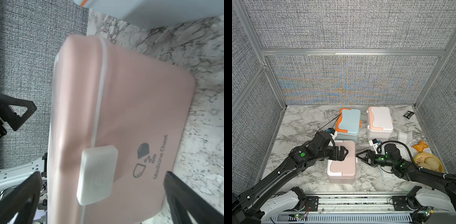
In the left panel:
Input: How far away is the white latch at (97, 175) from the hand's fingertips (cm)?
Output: 1.3 cm
